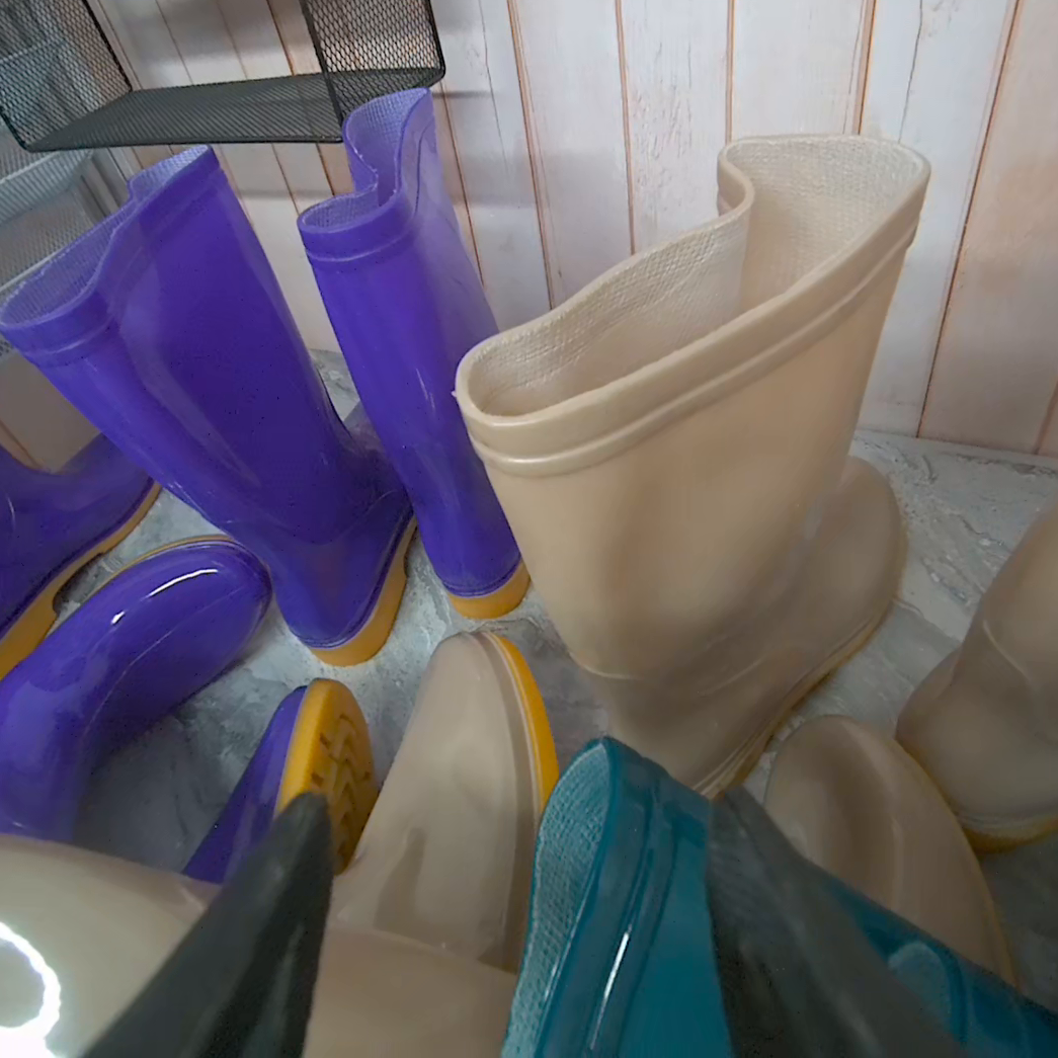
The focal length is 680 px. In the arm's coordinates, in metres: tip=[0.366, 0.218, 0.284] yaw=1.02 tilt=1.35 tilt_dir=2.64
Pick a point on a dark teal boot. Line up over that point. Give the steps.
Dark teal boot: at (644, 958)
Where the gripper would land: (612, 1008)
Error right in the image ≈ 0.008 m
Error up in the image ≈ 0.008 m
Image right, in the arm's axes = (cos(yaw), sin(yaw)) = (cos(1.02), sin(1.02)) = (0.523, 0.852)
Image up, in the arm's axes = (-sin(yaw), cos(yaw)) = (-0.852, 0.523)
Move = error right × image right + error up × image up = 0.008 × (0.523, 0.852) + 0.008 × (-0.852, 0.523) = (-0.003, 0.011) m
New position = tip + move = (0.366, 0.218) + (-0.003, 0.011) = (0.363, 0.229) m
Distance to move = √((-0.003)² + 0.011²) = 0.011 m
Lined up before moving (within 0.02 m)? 0.011 < 0.02, so yes
